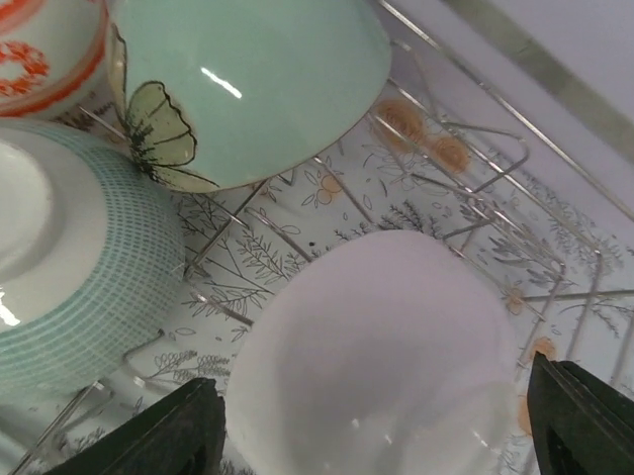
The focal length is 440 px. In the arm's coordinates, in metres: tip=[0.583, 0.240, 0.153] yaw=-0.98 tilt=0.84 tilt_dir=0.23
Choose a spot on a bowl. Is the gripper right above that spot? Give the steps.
Bowl: at (59, 257)
Where the gripper would land: (340, 399)
Offset right in the picture ~ -0.084 m
Offset up in the picture ~ 0.043 m
Picture right, in the arm's axes = (cos(yaw), sin(yaw)) = (cos(-0.98), sin(-0.98)) = (0.557, -0.830)
Picture up, in the arm's axes = (-sin(yaw), cos(yaw)) = (0.830, 0.557)
Move = offset right * picture right + offset up * picture up = -0.084 * (0.557, -0.830) + 0.043 * (0.830, 0.557) = (-0.011, 0.094) m
Goal = tip + move = (0.583, 0.240) + (-0.011, 0.094) = (0.572, 0.334) m
Distance to move = sqrt((-0.011)**2 + 0.094**2) = 0.095 m
Lined up (within 0.02 m)? 0.095 >= 0.02, so no
